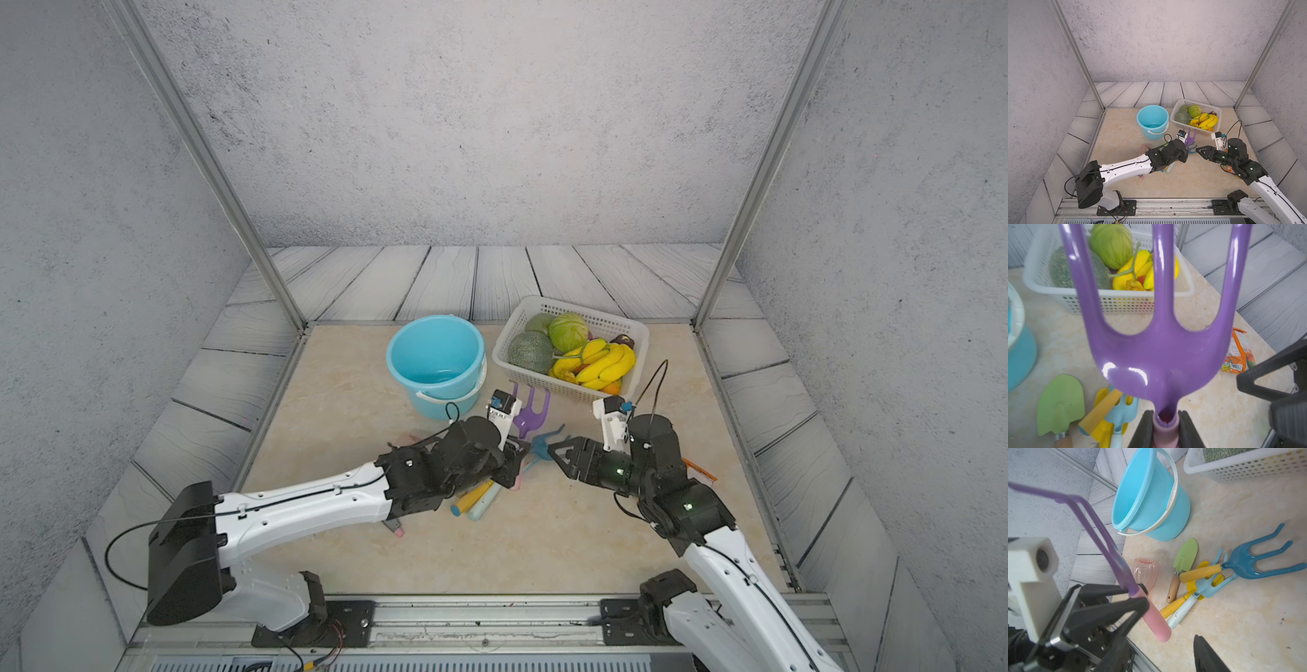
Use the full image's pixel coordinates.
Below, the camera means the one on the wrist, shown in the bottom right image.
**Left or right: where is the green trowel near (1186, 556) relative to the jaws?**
right

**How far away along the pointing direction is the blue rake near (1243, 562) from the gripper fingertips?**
15.4 centimetres

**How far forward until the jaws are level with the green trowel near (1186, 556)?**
26.4 centimetres

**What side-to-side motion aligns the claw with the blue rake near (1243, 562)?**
right 15.2 centimetres

